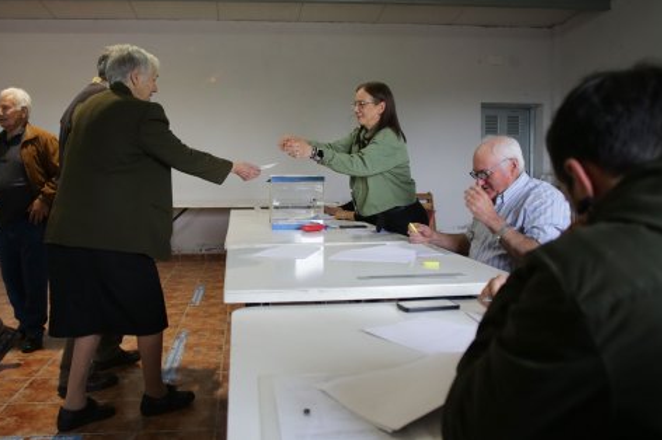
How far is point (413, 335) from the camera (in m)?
1.011
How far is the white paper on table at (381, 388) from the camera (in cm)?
73.6
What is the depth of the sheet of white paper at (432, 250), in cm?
183.3
